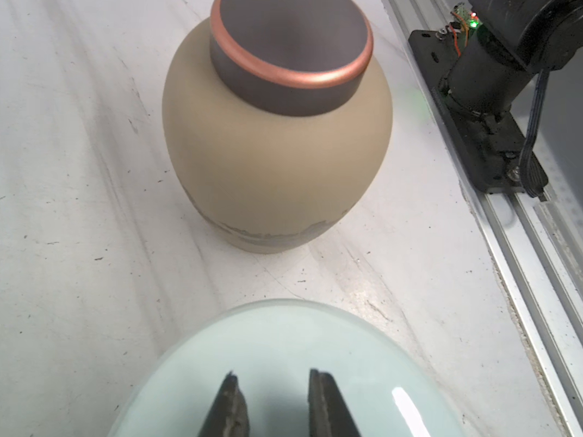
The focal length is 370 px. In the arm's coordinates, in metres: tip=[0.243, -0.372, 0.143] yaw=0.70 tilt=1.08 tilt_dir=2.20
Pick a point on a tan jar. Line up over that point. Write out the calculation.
Tan jar: at (276, 95)
Going straight down, the gripper lands at: (269, 388)
Offset right in the picture ≈ 0.001 m
Offset up in the picture ≈ 0.090 m
Picture right, in the arm's axes = (cos(yaw), sin(yaw)) = (cos(0.70), sin(0.70)) = (0.765, 0.644)
Picture up, in the arm's axes = (-sin(yaw), cos(yaw)) = (-0.644, 0.765)
Move = offset right × picture right + offset up × picture up = 0.001 × (0.765, 0.644) + 0.090 × (-0.644, 0.765) = (-0.057, 0.069) m
New position = tip + move = (0.243, -0.372) + (-0.057, 0.069) = (0.186, -0.303) m
Distance to move = √((-0.057)² + 0.069²) = 0.089 m
Lined up already (within 0.02 m)? 0.089 ≥ 0.02, so no
